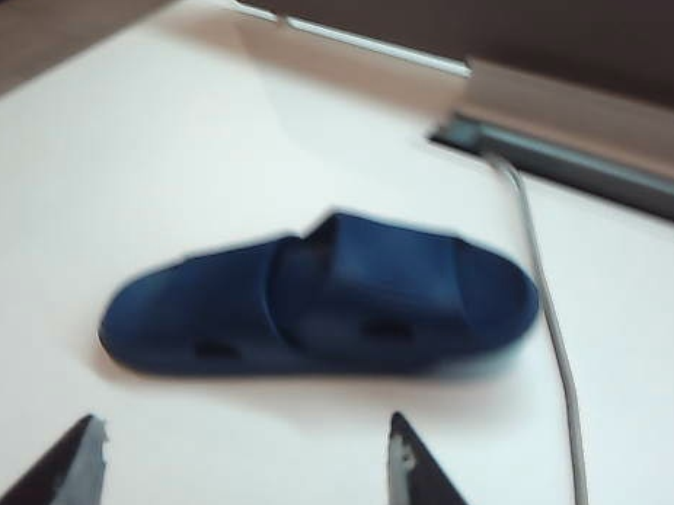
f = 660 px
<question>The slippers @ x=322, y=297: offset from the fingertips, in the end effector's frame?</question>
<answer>Right: 1.3 cm, down: 22.3 cm, forward: 27.3 cm</answer>
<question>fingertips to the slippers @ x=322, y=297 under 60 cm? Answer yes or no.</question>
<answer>Yes</answer>
